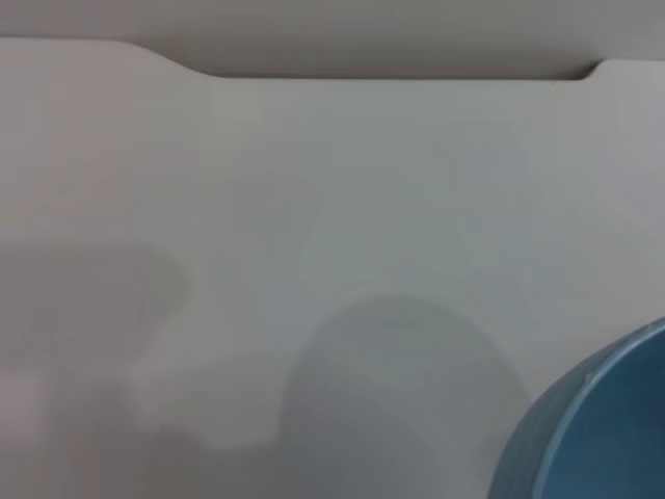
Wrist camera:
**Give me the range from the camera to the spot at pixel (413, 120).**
40.7 cm

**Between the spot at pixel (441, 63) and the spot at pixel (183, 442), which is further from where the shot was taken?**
the spot at pixel (441, 63)

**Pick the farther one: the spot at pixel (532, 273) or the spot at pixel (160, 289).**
the spot at pixel (532, 273)

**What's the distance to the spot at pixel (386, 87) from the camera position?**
41.4 cm

